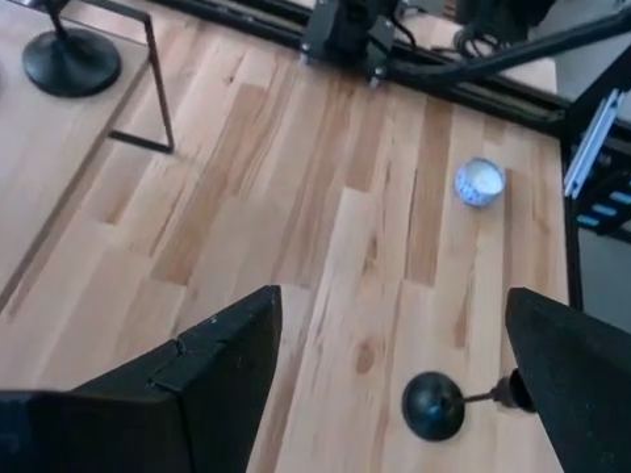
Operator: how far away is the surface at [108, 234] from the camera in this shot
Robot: About 47 cm.
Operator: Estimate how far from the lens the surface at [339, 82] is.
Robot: Maybe 62 cm.
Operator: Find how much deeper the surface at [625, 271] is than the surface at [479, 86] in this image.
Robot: 104 cm, approximately.
